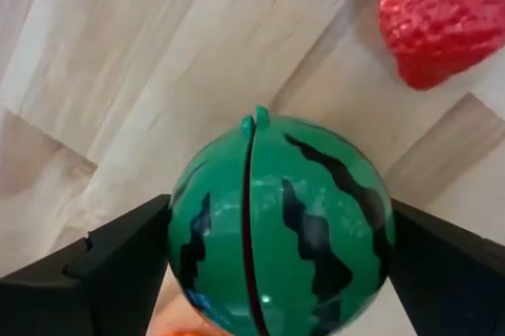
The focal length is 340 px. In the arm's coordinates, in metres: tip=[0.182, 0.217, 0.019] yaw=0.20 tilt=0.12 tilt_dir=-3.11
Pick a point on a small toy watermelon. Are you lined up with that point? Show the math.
Small toy watermelon: at (280, 224)
Going straight down, the gripper lands at: (273, 209)
Error right in the picture ≈ 0.003 m
Error up in the picture ≈ 0.014 m (as if seen from straight overhead; perspective puts the point's pixel below the landing spot)
Picture right, in the arm's axes = (cos(yaw), sin(yaw)) = (cos(0.20), sin(0.20)) = (0.980, 0.199)
Picture up, in the arm's axes = (-sin(yaw), cos(yaw)) = (-0.199, 0.980)
Move = error right · picture right + error up · picture up = 0.003 · (0.980, 0.199) + 0.014 · (-0.199, 0.980) = (0.000, 0.014) m
Goal = tip + move = (0.182, 0.217) + (0.000, 0.014) = (0.182, 0.231) m
Distance to move = √(0.000² + 0.014²) = 0.014 m
Lined up (within 0.02 m)? 0.014 < 0.02, so yes
